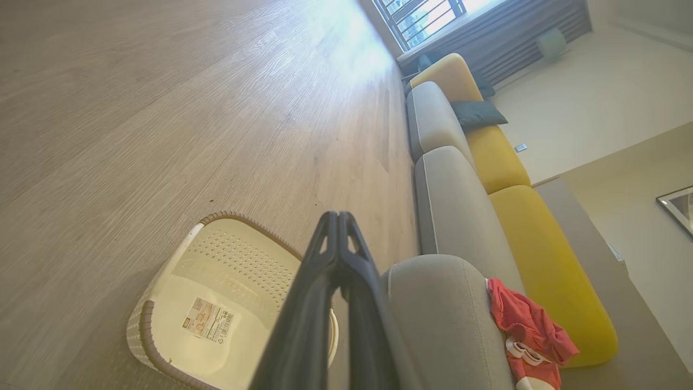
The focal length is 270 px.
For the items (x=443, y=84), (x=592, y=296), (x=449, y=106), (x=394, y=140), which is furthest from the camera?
(x=443, y=84)

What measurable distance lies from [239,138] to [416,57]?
345.1 centimetres

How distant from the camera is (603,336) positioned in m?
1.229

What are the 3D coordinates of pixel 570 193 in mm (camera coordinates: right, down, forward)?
(1824, 51, 2073)

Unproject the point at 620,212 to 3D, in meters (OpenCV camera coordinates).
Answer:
(2.248, 0.205, 2.051)

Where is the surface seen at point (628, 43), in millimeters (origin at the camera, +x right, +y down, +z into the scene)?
(3153, -1591, 2732)

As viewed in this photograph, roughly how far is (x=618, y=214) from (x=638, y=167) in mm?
443

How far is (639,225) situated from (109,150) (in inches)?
120.34

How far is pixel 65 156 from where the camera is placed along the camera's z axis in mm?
409

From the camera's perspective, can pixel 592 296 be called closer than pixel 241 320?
No

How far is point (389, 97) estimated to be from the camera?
234.1 centimetres

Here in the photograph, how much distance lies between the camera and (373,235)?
3.534 ft

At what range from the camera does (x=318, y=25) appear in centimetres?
163.4

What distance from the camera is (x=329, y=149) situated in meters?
1.102

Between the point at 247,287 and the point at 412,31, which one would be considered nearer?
the point at 247,287

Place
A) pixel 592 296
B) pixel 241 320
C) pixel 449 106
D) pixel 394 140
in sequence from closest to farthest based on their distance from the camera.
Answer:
pixel 241 320 → pixel 592 296 → pixel 394 140 → pixel 449 106

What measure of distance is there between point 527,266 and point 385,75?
6.561 feet

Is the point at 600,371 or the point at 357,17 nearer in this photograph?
the point at 600,371

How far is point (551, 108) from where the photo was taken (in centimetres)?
276.6

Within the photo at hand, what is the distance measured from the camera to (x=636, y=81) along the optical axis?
92.52 inches

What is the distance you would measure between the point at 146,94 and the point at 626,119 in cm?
329.9

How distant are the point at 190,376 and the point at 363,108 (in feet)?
5.118

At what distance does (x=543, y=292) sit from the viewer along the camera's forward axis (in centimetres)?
139.5
